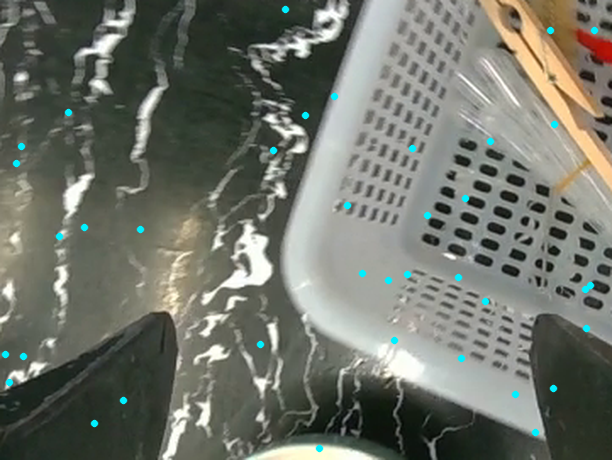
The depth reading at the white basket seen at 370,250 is 33.7 centimeters.
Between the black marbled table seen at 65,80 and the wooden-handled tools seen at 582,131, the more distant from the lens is the black marbled table.
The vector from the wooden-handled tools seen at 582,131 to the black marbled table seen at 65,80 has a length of 31.6 centimeters.
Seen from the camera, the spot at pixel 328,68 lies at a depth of 39.2 centimeters.
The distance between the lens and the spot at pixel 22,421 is 8.8 centimeters.
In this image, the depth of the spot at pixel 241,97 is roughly 40.6 centimeters.
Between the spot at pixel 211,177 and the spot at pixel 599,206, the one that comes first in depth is the spot at pixel 599,206.
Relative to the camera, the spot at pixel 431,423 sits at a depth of 37.8 centimeters.
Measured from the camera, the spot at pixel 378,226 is 34.3 centimeters away.
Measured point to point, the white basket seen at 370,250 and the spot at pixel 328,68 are 12.0 centimeters apart.
